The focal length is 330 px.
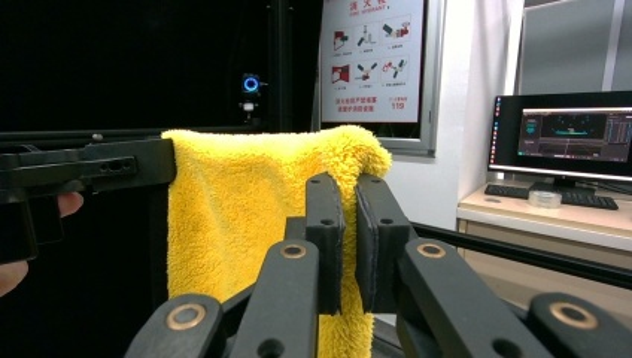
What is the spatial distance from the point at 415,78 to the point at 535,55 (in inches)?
29.23

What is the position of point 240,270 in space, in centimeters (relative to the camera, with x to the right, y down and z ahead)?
(-4.0, 4.9, 17.2)

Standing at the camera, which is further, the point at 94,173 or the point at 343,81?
the point at 343,81

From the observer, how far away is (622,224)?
101.6 centimetres

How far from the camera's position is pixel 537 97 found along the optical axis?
1.40 m

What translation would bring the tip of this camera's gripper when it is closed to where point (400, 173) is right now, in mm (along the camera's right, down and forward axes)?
(360, -28, 1299)

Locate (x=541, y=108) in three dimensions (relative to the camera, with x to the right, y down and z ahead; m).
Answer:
(0.979, -0.305, 1.391)

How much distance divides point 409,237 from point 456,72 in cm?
130.4

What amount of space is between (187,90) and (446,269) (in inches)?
51.80

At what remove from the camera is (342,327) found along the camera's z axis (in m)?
0.09

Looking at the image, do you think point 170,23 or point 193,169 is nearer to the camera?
point 193,169

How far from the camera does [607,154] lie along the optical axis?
1.27 metres

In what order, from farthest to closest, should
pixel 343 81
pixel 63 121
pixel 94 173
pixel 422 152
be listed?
pixel 343 81 > pixel 422 152 > pixel 63 121 > pixel 94 173

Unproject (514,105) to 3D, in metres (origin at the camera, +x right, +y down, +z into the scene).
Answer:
(0.903, -0.333, 1.456)

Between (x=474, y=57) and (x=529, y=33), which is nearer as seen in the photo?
(x=474, y=57)

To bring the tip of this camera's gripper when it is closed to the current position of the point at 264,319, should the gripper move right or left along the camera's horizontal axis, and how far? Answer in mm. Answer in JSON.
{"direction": "left", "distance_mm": 17}

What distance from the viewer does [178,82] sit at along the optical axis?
3.910 feet

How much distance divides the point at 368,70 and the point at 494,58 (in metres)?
0.56

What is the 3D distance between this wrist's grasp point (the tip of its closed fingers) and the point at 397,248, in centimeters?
3.8

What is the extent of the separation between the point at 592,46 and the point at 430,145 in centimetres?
88.7

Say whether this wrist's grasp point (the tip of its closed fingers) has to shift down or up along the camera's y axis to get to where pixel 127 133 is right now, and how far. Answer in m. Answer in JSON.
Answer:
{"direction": "up", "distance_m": 0.151}

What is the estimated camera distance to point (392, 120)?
1373 mm

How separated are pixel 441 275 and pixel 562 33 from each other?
1918 mm

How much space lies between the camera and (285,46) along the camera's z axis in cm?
137.1

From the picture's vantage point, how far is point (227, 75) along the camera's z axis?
4.384 feet

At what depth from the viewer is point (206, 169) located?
167 mm

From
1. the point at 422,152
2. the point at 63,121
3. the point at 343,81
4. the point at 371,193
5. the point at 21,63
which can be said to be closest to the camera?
the point at 371,193
